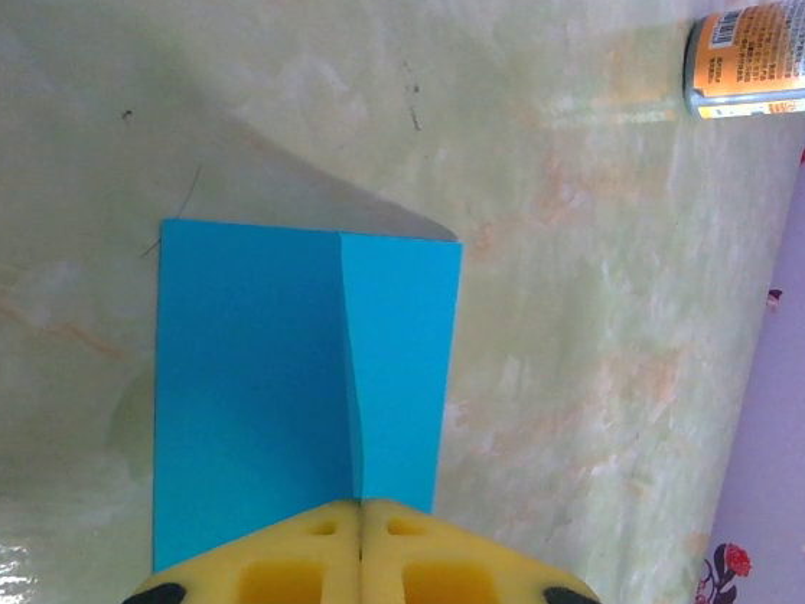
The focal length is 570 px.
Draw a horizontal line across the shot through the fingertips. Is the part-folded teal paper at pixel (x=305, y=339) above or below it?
The part-folded teal paper at pixel (x=305, y=339) appears above the fingertips in the shot.

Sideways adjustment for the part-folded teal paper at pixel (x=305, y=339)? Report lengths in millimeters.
Around 13 millimeters left.

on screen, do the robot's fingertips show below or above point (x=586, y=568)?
The robot's fingertips appear above point (x=586, y=568) in the frame.

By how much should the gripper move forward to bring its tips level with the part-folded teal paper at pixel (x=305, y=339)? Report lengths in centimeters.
That'd be 3.9 centimeters.

